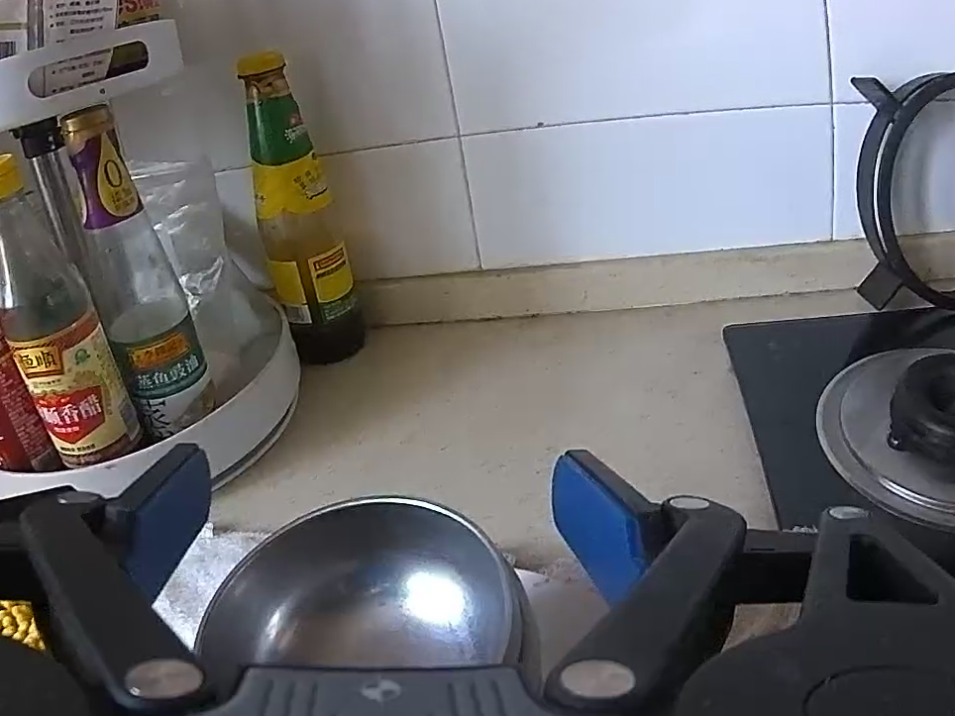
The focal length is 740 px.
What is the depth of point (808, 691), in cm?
4.8
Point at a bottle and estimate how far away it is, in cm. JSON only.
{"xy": [311, 274], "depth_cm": 60.7}
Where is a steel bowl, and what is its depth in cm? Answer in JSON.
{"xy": [376, 582], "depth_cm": 25.2}
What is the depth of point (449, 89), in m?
0.60
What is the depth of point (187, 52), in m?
0.64
